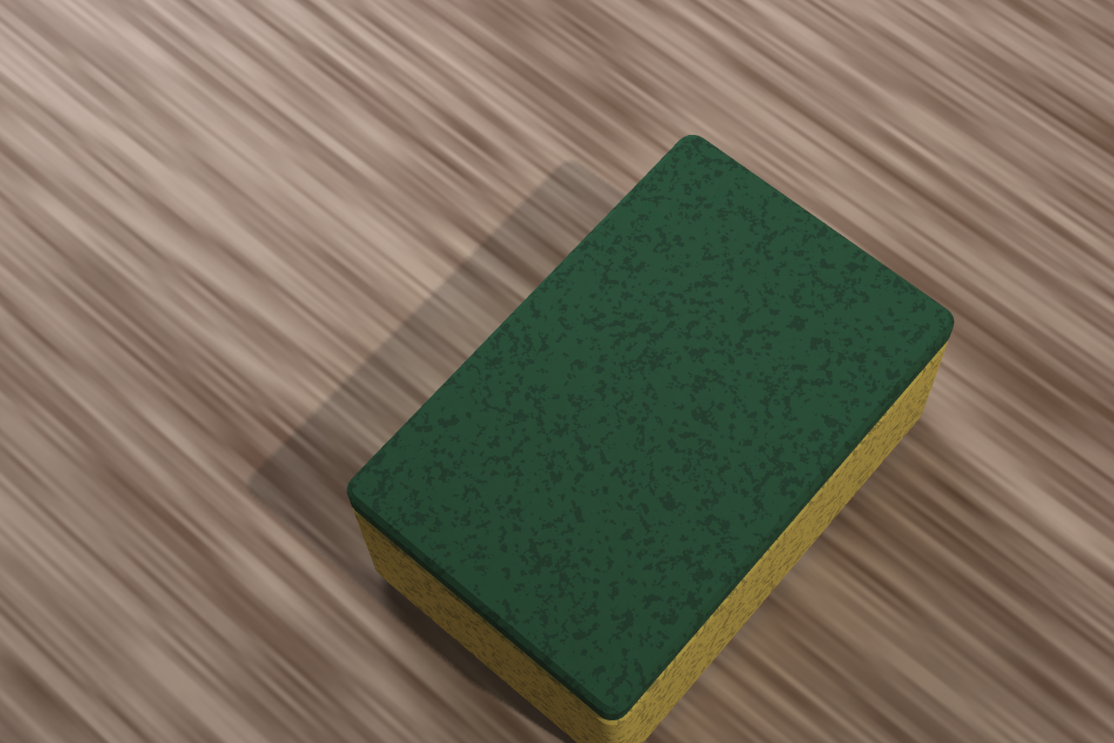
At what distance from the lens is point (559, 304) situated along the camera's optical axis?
0.32m

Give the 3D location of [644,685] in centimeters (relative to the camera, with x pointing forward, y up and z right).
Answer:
(29.4, -5.0, 1.4)

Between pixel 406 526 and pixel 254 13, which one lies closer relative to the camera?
pixel 406 526

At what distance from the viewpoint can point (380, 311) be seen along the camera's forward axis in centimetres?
36.9

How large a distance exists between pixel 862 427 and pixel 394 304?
0.342 ft

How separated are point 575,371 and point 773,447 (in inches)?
1.42

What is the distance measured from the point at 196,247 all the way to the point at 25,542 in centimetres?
6.9

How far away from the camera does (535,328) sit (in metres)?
0.32

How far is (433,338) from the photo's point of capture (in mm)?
366

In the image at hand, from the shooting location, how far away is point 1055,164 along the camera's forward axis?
1.239 ft

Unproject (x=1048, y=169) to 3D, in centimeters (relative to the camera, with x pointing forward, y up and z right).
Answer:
(37.7, 4.1, 10.0)

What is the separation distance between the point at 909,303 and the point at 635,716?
8.5cm

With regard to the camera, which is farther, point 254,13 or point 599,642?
point 254,13

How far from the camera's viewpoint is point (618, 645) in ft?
0.97

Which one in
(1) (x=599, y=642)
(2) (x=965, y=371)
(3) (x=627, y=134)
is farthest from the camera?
(3) (x=627, y=134)

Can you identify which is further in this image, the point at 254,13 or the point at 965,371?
the point at 254,13

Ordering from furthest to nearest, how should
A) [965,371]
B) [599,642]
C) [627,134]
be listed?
[627,134]
[965,371]
[599,642]

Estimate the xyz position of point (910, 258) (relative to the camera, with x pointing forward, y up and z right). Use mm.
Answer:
(370, 22, 71)

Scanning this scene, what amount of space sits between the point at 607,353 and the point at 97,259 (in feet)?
0.39

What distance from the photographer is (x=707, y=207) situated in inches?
12.97

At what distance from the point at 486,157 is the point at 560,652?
0.411ft

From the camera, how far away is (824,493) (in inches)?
12.54

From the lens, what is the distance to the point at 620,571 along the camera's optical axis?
0.989 feet
